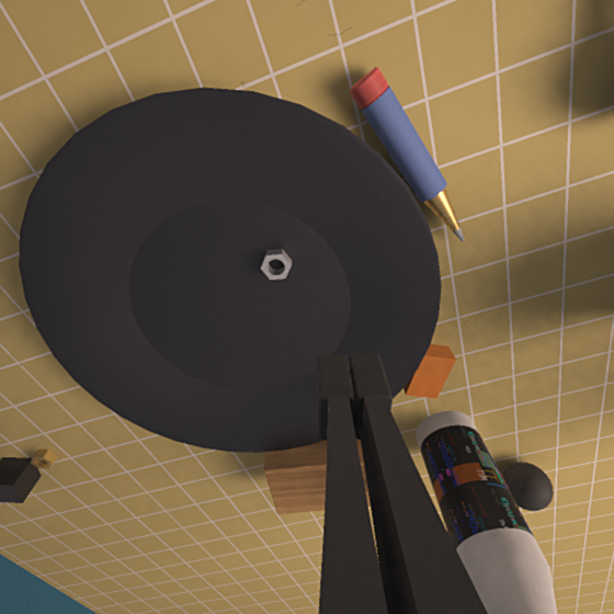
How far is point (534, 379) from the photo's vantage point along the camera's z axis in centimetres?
28.1

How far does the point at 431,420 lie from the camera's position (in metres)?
0.30

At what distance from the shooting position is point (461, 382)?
0.921 ft

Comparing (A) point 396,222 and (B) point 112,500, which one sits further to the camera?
(B) point 112,500

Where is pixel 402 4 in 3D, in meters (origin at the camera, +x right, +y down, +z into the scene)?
(0.044, -0.137, 0.161)

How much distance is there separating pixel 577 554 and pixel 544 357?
34.1 centimetres

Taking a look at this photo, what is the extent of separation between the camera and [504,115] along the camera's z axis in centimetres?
18.5

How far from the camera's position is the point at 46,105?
0.18m

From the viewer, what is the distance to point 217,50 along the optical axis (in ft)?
0.55

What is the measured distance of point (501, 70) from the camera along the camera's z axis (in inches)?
6.86

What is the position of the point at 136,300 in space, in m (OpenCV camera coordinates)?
(-0.112, -0.004, 0.233)

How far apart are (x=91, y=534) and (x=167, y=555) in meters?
0.09

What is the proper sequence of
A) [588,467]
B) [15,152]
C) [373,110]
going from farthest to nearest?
[588,467]
[15,152]
[373,110]

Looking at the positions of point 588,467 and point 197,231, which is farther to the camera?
point 588,467

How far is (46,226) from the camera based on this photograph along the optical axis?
19.2 cm

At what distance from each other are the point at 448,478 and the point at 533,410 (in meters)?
0.11

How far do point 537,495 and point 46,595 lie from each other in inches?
109.43

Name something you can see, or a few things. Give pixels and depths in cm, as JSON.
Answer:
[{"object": "bottle", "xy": [484, 518], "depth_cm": 22.4}, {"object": "nut", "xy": [273, 272], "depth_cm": 21.9}, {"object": "plate", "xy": [192, 249], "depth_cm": 21.5}, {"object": "block", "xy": [431, 373], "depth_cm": 25.5}, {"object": "ball", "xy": [529, 486], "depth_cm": 30.4}, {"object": "marker", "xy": [404, 145], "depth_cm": 17.6}]
